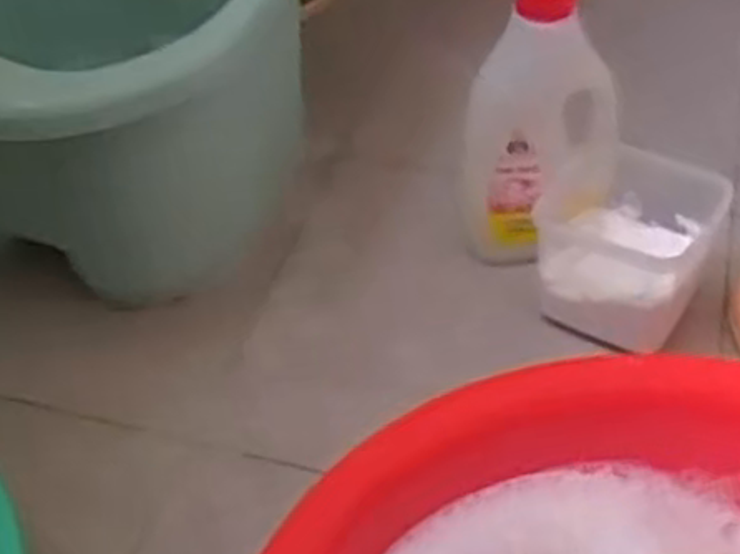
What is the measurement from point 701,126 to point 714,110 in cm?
2.2

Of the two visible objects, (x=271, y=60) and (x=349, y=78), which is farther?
(x=349, y=78)

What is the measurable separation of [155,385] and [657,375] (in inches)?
12.77

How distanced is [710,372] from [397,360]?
0.231m

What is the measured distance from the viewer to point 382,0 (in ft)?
3.398

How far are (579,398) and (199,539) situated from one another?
0.750 feet

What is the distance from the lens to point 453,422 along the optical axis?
53.0 cm

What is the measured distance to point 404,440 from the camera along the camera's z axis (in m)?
0.520

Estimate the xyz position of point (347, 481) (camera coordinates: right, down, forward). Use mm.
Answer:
(-10, 92, 502)

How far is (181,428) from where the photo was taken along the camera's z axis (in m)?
0.678

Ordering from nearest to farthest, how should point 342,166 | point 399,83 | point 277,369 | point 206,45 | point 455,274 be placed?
point 206,45 < point 277,369 < point 455,274 < point 342,166 < point 399,83

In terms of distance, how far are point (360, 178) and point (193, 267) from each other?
0.167m

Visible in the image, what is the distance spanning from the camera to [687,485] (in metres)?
0.559

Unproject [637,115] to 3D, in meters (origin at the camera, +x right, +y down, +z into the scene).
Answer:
(0.293, -0.177, 1.240)

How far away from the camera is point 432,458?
20.45 inches

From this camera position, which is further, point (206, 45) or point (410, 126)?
point (410, 126)

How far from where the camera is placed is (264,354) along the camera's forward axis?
71.5 cm

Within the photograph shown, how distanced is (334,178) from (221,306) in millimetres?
156

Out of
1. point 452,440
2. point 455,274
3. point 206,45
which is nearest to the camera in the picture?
point 452,440

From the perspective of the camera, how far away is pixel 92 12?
88.4 centimetres

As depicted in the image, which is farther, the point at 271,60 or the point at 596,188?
the point at 596,188

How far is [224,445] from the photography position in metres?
0.667

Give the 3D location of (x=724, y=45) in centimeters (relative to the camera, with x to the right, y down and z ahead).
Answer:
(38.8, -25.4, 124.7)
